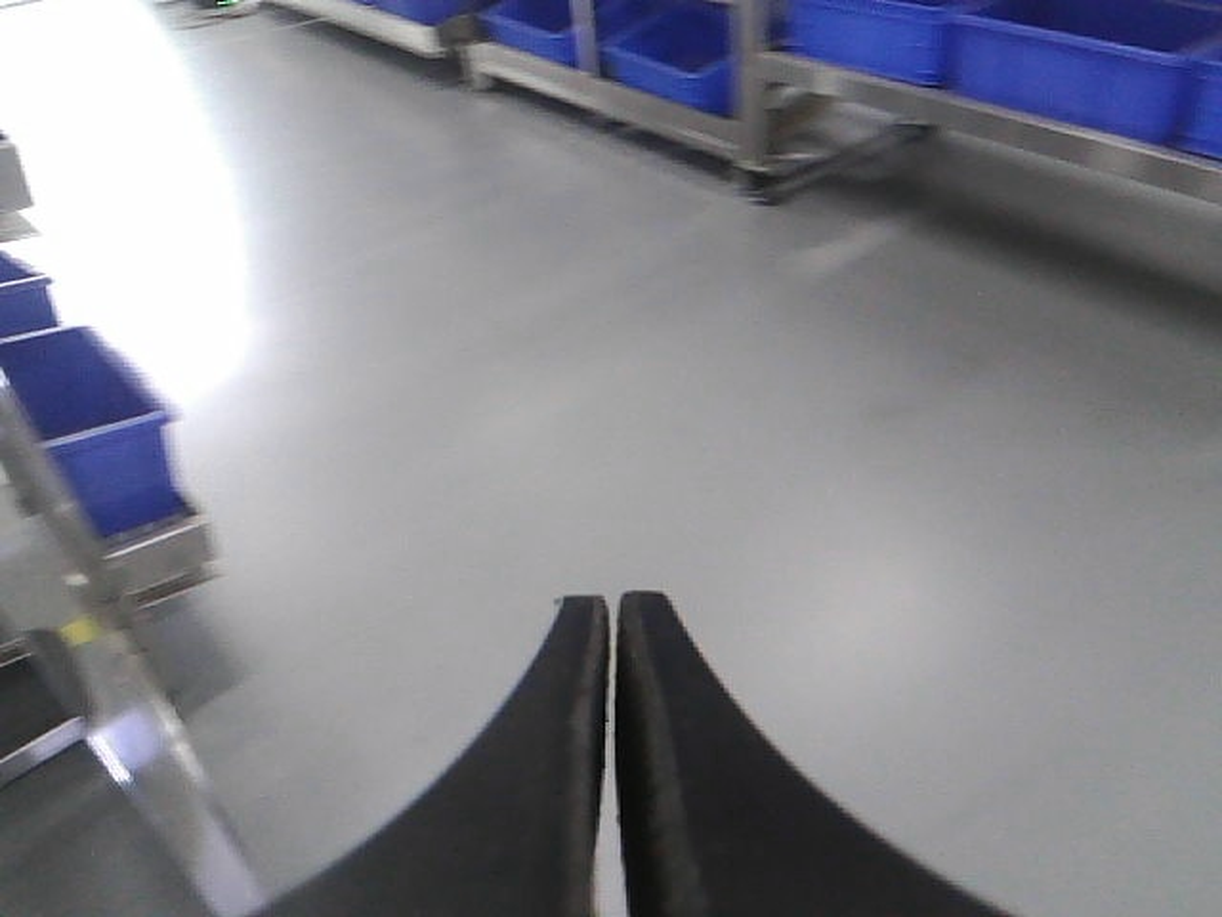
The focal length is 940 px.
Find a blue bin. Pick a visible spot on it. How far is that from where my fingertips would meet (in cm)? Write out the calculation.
Where the fingertips would meet: at (610, 662), depth ≈ 12.0 cm
Blue bin: at (83, 381), depth ≈ 141.0 cm
Forward = object depth − fingertip depth = 141.0 − 12.0 = 129.0 cm
Right of the fingertips ≈ -78.0 cm
Down from the fingertips ≈ -9.8 cm
Total distance = √(forward² + right² + down²) = √(129.0² + (-78.0)² + (-9.8)²) = 151.1 cm
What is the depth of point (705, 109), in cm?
258.5
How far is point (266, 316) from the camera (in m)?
2.20
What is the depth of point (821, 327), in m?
2.01
